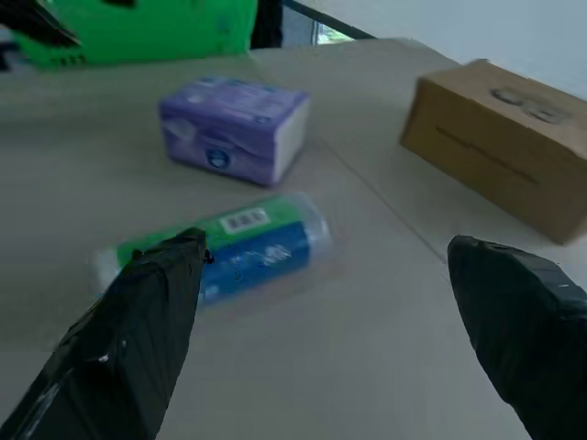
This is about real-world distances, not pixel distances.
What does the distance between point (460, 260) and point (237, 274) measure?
155 mm

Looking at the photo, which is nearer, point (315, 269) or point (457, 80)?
point (315, 269)

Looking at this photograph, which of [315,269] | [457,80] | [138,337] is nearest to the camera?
[138,337]

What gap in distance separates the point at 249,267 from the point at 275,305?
1.44 inches

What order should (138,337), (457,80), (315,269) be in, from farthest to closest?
(457,80) → (315,269) → (138,337)

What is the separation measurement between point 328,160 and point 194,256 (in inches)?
12.27

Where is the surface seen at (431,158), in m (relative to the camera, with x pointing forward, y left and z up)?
(0.398, -0.158, 0.068)

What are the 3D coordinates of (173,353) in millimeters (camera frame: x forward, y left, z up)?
(77, 25, -29)

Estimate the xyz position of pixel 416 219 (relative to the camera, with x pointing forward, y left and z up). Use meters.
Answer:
(0.330, -0.117, 0.000)

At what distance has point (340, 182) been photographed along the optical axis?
36.0 cm

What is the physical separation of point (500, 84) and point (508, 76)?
0.03 metres

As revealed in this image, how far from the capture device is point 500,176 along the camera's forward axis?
1.128 feet

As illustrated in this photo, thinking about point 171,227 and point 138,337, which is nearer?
point 138,337

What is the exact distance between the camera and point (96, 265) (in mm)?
217

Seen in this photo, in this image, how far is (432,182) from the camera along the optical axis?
37.4 centimetres

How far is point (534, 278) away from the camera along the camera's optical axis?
0.07 meters

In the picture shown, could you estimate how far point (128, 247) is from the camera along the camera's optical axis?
8.58 inches

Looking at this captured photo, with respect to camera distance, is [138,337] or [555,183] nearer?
[138,337]

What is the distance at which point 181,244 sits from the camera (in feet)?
0.29

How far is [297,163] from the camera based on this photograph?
0.38 metres

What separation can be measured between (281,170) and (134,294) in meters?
0.28

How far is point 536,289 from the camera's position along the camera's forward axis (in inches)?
2.62
